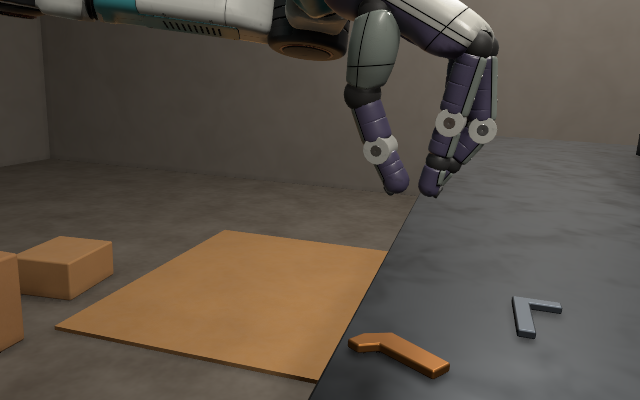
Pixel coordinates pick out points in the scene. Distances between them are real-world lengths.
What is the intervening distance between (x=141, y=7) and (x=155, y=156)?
527.2cm

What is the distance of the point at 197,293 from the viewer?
245.6 centimetres

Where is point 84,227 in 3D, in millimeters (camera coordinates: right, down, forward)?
(-1558, 182, 3459)

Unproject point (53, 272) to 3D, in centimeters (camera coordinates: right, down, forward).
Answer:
(-119.0, 32.4, 233.5)

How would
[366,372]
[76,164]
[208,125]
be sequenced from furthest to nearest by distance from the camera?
[76,164]
[208,125]
[366,372]

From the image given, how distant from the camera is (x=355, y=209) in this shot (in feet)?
14.045

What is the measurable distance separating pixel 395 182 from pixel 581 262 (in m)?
0.292

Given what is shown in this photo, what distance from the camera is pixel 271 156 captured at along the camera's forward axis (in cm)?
522.9

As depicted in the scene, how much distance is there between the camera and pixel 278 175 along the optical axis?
5249 millimetres

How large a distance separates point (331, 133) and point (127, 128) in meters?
2.277

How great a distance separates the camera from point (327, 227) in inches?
146.48

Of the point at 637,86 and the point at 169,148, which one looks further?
the point at 169,148

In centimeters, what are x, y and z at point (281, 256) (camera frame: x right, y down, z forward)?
(-22.2, 32.6, 301.8)

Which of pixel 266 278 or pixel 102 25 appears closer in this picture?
pixel 266 278

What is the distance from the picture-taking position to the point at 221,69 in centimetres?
519.2

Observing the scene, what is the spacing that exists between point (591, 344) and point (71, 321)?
218.2cm

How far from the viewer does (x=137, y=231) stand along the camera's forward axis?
3.425 meters

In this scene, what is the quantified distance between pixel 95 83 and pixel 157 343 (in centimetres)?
444.9

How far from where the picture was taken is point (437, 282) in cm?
43.8

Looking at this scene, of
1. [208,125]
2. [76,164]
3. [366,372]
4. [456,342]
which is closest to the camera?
[366,372]

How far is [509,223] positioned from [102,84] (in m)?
5.737

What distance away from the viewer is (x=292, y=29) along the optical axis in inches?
23.20

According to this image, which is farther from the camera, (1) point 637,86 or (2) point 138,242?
(1) point 637,86
